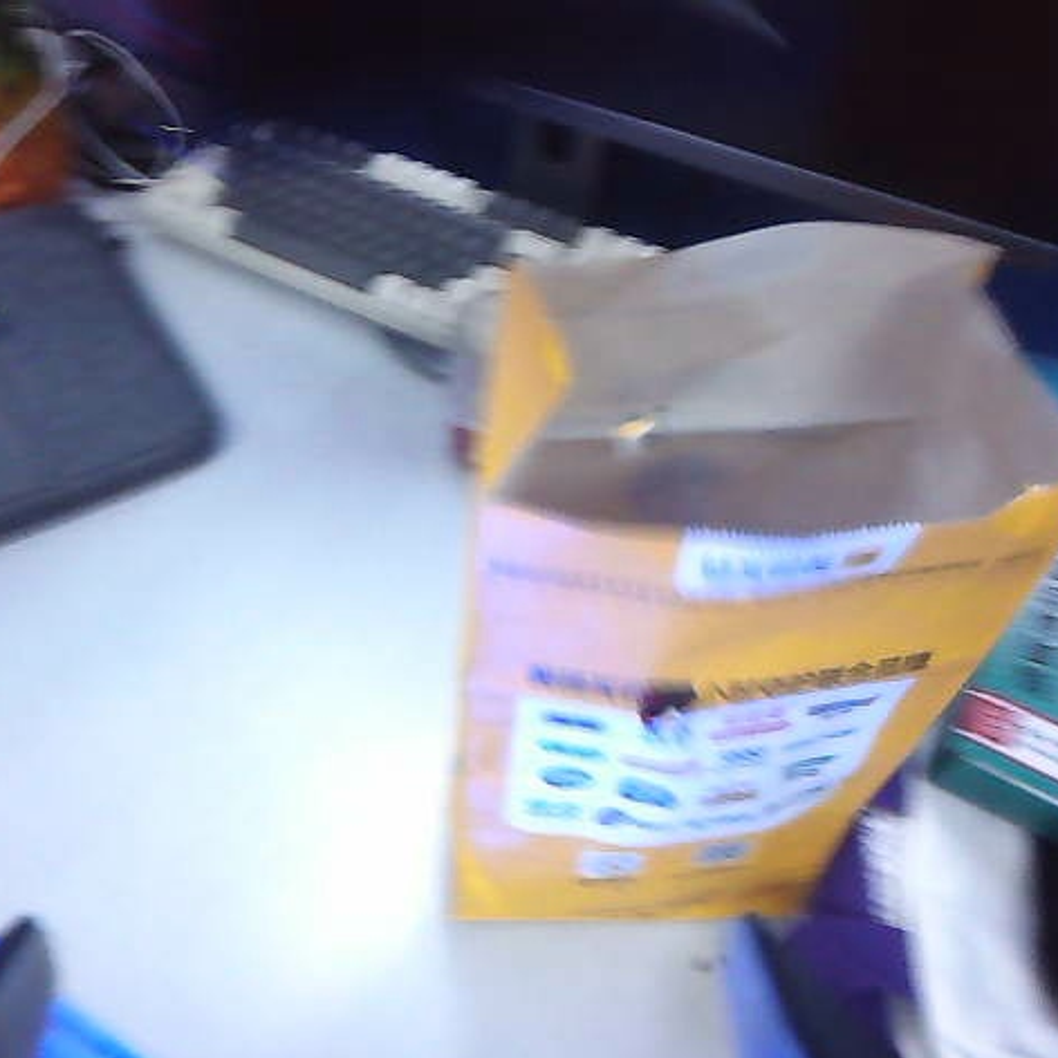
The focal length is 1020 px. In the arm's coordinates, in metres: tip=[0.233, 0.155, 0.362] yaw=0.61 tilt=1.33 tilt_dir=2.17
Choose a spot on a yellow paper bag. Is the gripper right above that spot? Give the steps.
Yellow paper bag: at (745, 608)
Where the gripper would land: below the picture
Error right in the picture: about 0.075 m
Error up in the picture: about 0.122 m
Picture right, in the arm's axes = (cos(yaw), sin(yaw)) = (cos(0.61), sin(0.61)) = (0.820, 0.573)
Picture up, in the arm's axes = (-sin(yaw), cos(yaw)) = (-0.573, 0.820)
Move = error right * picture right + error up * picture up = 0.075 * (0.820, 0.573) + 0.122 * (-0.573, 0.820) = (-0.008, 0.143) m
Goal = tip + move = (0.233, 0.155) + (-0.008, 0.143) = (0.225, 0.298) m
Distance to move = sqrt((-0.008)^2 + 0.143^2) = 0.143 m
Lined up (within 0.02 m)? 0.143 >= 0.02, so no
